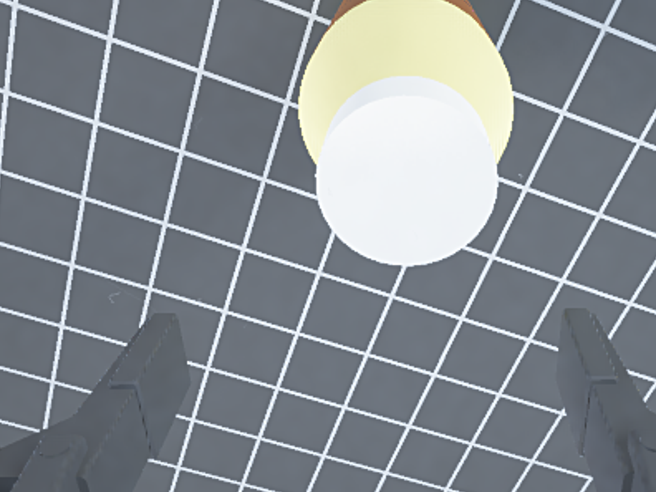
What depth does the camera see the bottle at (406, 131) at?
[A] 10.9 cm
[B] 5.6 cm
[A] 10.9 cm
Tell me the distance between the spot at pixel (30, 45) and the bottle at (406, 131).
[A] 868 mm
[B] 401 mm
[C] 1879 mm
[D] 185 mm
[D] 185 mm
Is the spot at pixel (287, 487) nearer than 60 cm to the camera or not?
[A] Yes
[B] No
[A] Yes
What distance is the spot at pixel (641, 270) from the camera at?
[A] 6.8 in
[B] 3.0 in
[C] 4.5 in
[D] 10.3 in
[D] 10.3 in
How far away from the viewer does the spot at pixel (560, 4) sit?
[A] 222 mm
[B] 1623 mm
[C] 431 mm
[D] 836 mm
[A] 222 mm
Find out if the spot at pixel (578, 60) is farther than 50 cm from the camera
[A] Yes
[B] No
[B] No
